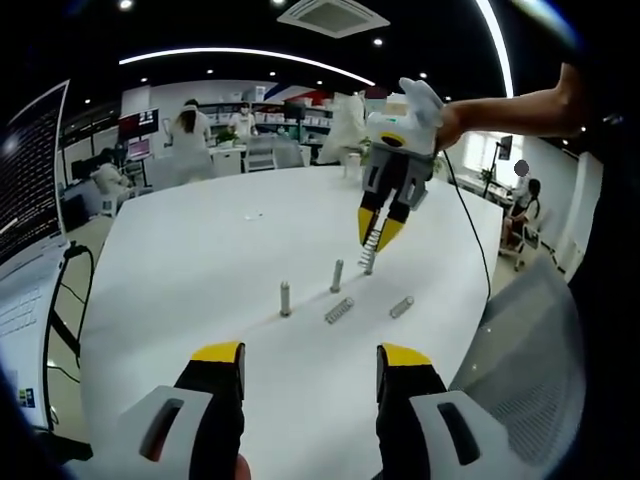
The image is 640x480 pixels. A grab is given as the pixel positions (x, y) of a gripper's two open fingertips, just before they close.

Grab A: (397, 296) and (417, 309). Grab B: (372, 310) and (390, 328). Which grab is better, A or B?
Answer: A

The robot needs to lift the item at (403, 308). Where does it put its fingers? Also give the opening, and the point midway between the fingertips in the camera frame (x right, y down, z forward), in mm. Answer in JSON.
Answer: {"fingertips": [[396, 297], [414, 312]], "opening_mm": 43, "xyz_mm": [150, 91, 319]}

